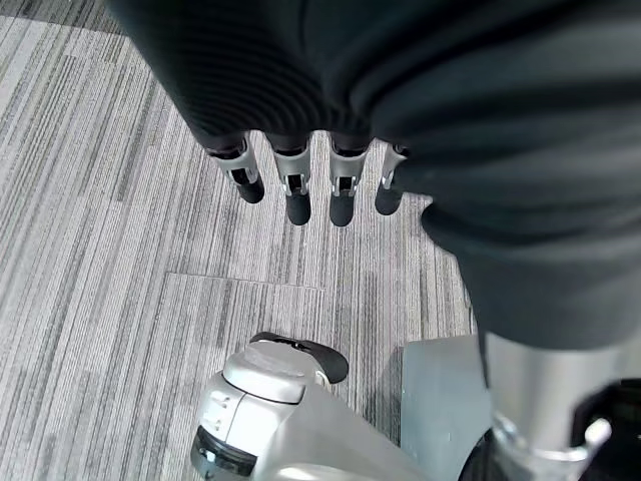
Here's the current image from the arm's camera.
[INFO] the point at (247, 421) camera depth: 22.9 centimeters
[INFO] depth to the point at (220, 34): 5.8 centimeters
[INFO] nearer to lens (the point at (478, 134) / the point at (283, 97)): the point at (478, 134)
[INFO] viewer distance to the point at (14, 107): 59.3 centimeters
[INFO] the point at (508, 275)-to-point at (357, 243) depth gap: 59.2 centimeters
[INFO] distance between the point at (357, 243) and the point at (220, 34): 60.3 centimeters
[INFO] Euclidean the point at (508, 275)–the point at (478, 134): 2.9 centimeters
